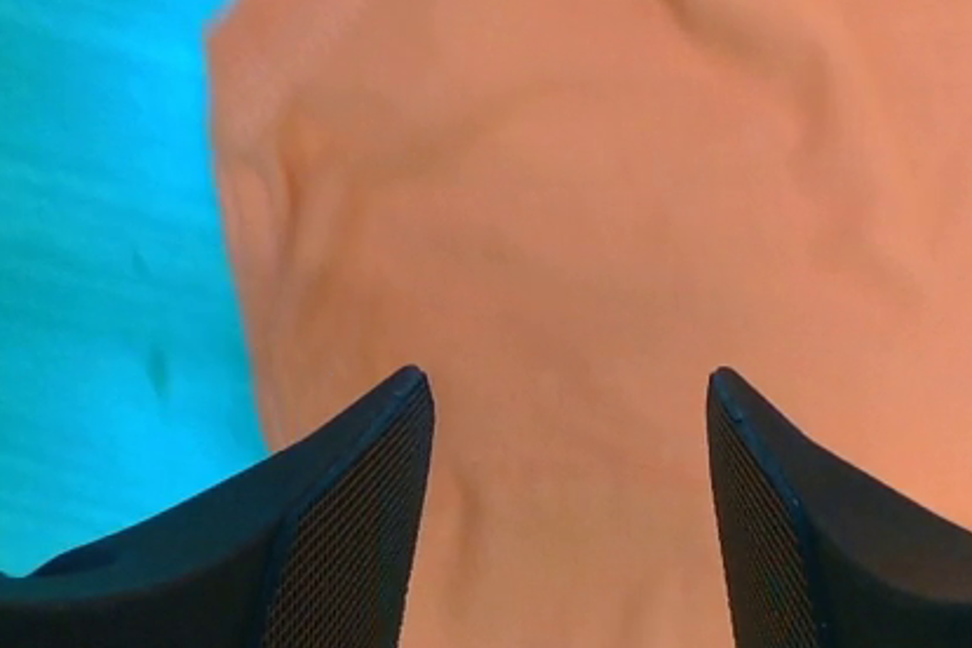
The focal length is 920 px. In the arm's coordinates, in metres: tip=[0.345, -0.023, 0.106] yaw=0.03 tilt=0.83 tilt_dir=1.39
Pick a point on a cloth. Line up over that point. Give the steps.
Cloth: at (869, 52)
Spot straight below the gripper: (497, 322)
Offset right in the image ≈ 0.105 m
Offset up in the image ≈ 0.073 m
Image right, in the arm's axes = (cos(yaw), sin(yaw)) = (cos(0.03), sin(0.03)) = (1.000, 0.030)
Image up, in the arm's axes = (-sin(yaw), cos(yaw)) = (-0.030, 1.000)
Move = offset right × image right + offset up × image up = 0.105 × (1.000, 0.030) + 0.073 × (-0.030, 1.000) = (0.103, 0.076) m
New position = tip + move = (0.345, -0.023) + (0.103, 0.076) = (0.448, 0.053) m
Length of the move = √(0.103² + 0.076²) = 0.128 m
Lined up before moving (within 0.02 m)? 0.128 ≥ 0.02, so no
